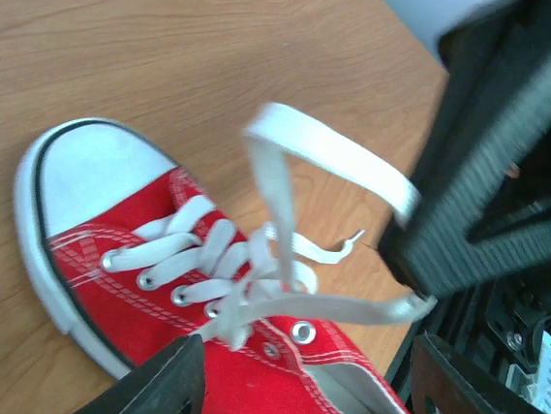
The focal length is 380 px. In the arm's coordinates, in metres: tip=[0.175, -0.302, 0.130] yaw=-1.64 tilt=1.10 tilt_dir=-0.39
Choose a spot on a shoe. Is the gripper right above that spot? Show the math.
Shoe: at (137, 262)
Spot straight below the gripper: (198, 401)
Gap right in the image ≈ -0.039 m
Gap up in the image ≈ 0.049 m
Image right, in the arm's axes = (cos(yaw), sin(yaw)) = (cos(-1.64), sin(-1.64)) = (-0.069, -0.998)
Image up, in the arm's axes = (-sin(yaw), cos(yaw)) = (0.998, -0.069)
Move = gap right × image right + gap up × image up = -0.039 × (-0.069, -0.998) + 0.049 × (0.998, -0.069) = (0.052, 0.036) m
Target = tip + move = (0.175, -0.302) + (0.052, 0.036) = (0.227, -0.266) m
Length of the move = √(0.052² + 0.036²) = 0.063 m
Lined up (within 0.02 m)? 0.063 ≥ 0.02, so no
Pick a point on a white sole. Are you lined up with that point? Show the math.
White sole: at (48, 288)
Spot straight below the gripper: (198, 401)
Gap right in the image ≈ -0.068 m
Gap up in the image ≈ 0.038 m
Image right, in the arm's axes = (cos(yaw), sin(yaw)) = (cos(-1.64), sin(-1.64)) = (-0.069, -0.998)
Image up, in the arm's axes = (-sin(yaw), cos(yaw)) = (0.998, -0.069)
Move = gap right × image right + gap up × image up = -0.068 × (-0.069, -0.998) + 0.038 × (0.998, -0.069) = (0.043, 0.065) m
Target = tip + move = (0.175, -0.302) + (0.043, 0.065) = (0.218, -0.237) m
Length of the move = √(0.043² + 0.065²) = 0.078 m
Lined up (within 0.02 m)? 0.078 ≥ 0.02, so no
